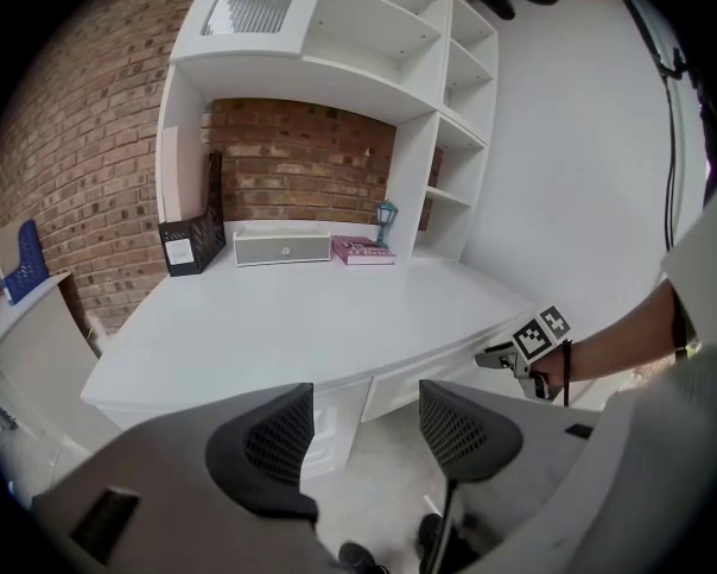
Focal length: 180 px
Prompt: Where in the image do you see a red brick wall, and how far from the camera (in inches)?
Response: 294,147, 22 inches

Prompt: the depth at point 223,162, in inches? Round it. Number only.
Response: 19

